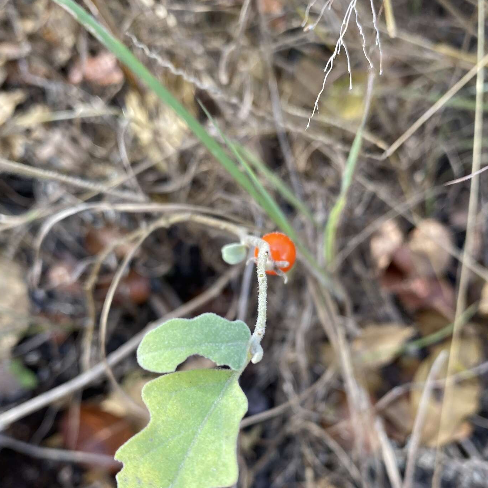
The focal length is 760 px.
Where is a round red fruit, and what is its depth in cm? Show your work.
Position in the image: (279, 250)
Endpoints: (272, 231), (288, 270)
Apparent size = sqrt((288 - 272)^2 + (270 - 231)^2) = 42 px
Real size: about 1.1 cm
Distance = focal length * real size / apparent size = 760 * 1.1 / 42 = 19.9 cm
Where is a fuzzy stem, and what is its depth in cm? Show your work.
Position in the image: (260, 295)
Endpoints: (259, 361), (260, 238)
Apparent size = sqrt((260 - 259)^2 + (361 - 238)^2) = 123 px
Real size: about 2.7 cm
Distance = focal length * real size / apparent size = 760 * 2.7 / 123 = 16.7 cm
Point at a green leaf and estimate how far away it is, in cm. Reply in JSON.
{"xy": [170, 471], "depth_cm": 16.3}
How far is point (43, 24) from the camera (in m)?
0.310
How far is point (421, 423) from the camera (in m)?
0.289
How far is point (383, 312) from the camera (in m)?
0.308
